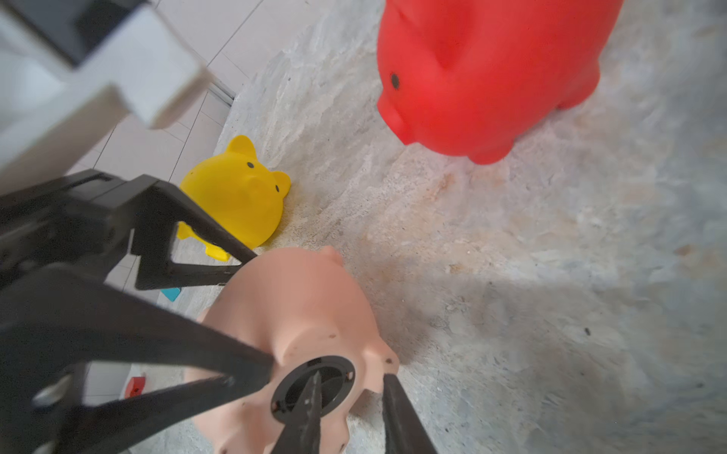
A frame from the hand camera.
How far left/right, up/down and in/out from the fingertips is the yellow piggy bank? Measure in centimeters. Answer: 12.0 cm to the left, 1.5 cm up, 19.0 cm forward
